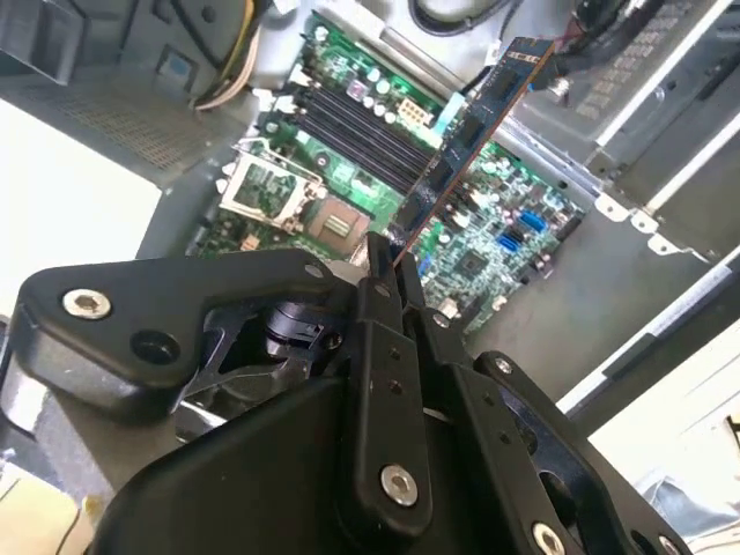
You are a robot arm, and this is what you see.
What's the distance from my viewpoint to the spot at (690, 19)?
Around 189 mm
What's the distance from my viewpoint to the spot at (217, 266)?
Around 94 mm
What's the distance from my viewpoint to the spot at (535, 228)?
Around 356 mm
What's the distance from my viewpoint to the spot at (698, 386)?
Around 475 mm
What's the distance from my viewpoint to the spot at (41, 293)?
Around 67 mm
